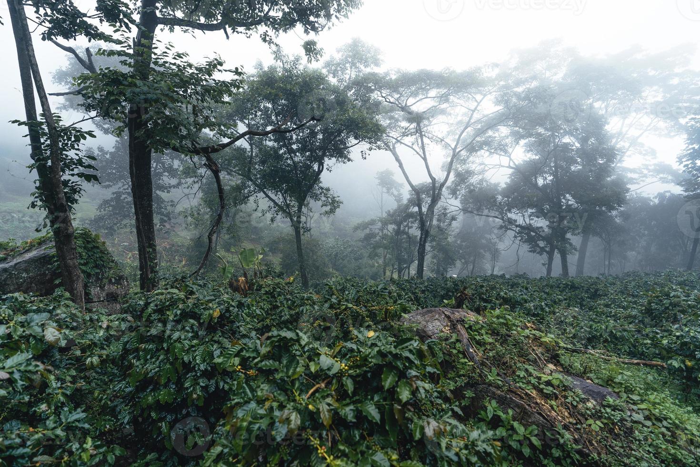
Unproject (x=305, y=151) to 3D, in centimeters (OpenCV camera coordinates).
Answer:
(-221, -401, 1433)

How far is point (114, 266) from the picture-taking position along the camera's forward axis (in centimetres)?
692

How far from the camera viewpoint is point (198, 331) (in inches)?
111

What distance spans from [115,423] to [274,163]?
1214 centimetres

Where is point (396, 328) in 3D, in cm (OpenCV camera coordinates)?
(51, 104, 320)

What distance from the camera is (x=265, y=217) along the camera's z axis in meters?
36.7

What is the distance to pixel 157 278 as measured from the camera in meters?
5.57

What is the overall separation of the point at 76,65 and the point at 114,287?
3899 centimetres

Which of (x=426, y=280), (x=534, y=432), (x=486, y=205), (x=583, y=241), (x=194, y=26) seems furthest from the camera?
(x=583, y=241)

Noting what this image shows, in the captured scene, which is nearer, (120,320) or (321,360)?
(321,360)

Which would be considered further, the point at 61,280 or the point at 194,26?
the point at 194,26

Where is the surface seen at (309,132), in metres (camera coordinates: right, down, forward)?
(-1.93, -4.83, 14.00)

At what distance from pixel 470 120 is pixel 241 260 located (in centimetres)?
1458

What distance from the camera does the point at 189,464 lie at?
240 centimetres

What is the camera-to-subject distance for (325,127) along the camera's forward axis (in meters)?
13.7

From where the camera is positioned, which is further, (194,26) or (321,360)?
(194,26)

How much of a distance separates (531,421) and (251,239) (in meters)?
29.0

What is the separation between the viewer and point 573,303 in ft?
26.2

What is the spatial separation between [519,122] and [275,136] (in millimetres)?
14519

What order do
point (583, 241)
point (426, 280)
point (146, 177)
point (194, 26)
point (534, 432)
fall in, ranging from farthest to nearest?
point (583, 241) → point (426, 280) → point (194, 26) → point (146, 177) → point (534, 432)

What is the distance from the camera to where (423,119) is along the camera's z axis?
1612cm

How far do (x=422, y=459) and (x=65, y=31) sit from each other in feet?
29.5

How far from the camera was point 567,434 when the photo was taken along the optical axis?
8.48ft
